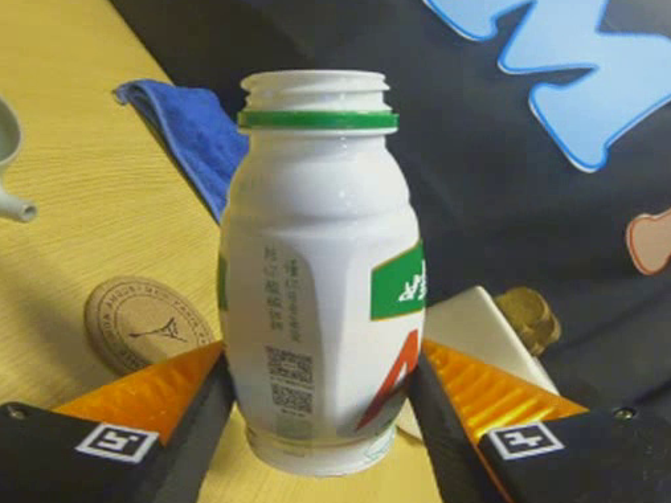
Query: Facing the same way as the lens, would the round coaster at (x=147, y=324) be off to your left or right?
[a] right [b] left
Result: b
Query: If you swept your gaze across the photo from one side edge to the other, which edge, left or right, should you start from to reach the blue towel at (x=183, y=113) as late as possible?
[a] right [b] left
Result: a
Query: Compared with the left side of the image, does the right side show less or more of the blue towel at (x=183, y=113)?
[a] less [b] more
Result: a
